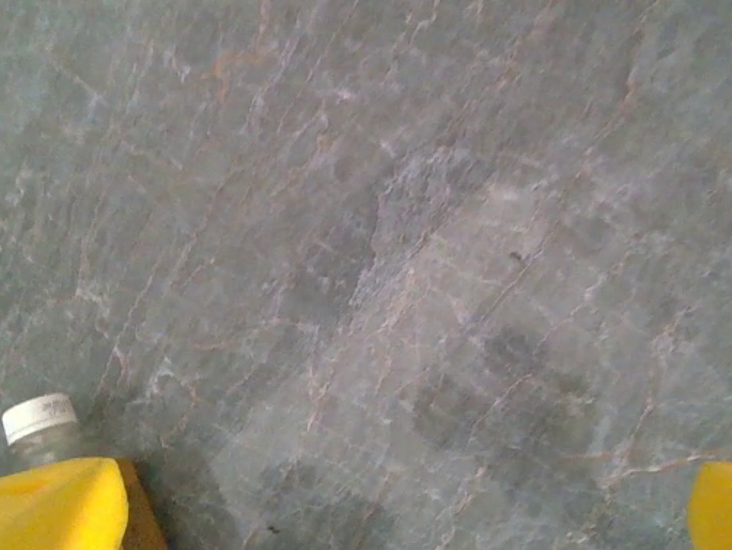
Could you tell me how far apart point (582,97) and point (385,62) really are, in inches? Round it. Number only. 4
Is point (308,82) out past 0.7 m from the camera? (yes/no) no
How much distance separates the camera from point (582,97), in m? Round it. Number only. 0.28
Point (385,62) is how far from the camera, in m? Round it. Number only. 0.31
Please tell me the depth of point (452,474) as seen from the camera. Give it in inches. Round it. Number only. 11
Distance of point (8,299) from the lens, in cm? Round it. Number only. 36
